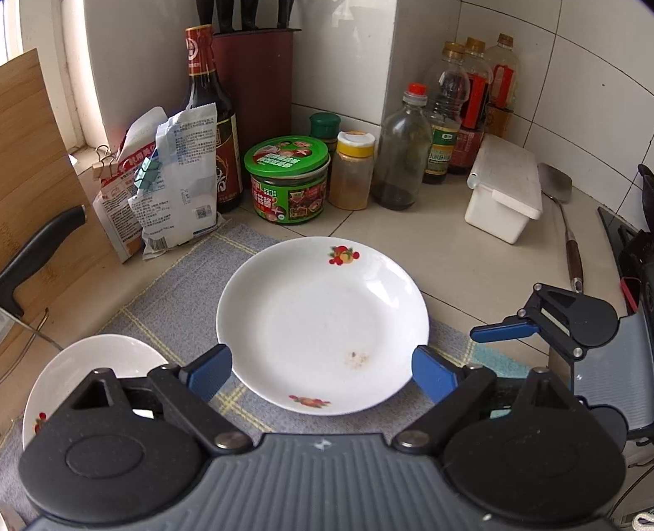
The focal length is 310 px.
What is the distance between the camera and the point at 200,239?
1.154 feet

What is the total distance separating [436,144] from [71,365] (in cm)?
53.0

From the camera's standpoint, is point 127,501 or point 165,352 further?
point 165,352

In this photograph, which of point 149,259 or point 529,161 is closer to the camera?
point 149,259

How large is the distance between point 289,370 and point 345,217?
0.716 feet

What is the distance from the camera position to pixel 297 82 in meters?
0.391

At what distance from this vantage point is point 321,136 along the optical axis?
0.377 m

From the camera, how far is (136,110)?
0.299 m

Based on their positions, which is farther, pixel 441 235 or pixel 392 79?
pixel 441 235

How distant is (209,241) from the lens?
0.347 m

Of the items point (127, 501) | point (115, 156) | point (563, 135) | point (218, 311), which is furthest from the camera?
point (563, 135)

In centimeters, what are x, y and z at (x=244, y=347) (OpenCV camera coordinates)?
(-7.0, 6.9, 25.0)

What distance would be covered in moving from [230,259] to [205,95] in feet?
0.616

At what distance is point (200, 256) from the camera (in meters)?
0.331

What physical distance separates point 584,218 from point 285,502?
0.722 m

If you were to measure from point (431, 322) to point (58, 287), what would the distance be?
1.221 feet

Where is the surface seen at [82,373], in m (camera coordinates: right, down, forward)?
(-0.219, 0.095, 0.202)

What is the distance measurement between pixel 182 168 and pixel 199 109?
66 millimetres

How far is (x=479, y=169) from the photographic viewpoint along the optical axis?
0.381 m

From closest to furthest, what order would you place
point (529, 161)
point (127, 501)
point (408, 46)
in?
point (127, 501) → point (408, 46) → point (529, 161)

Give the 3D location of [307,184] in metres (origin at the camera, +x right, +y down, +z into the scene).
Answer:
(-0.022, -0.092, 0.343)

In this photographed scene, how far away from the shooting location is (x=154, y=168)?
27.5cm

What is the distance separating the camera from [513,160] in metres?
0.424
